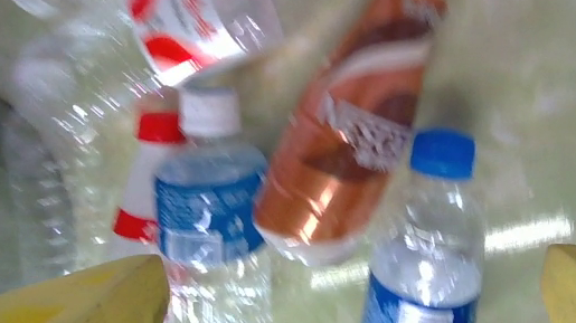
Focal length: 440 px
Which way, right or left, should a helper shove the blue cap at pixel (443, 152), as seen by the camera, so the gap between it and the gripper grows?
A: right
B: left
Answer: A
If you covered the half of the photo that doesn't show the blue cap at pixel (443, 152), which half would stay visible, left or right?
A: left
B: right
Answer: B
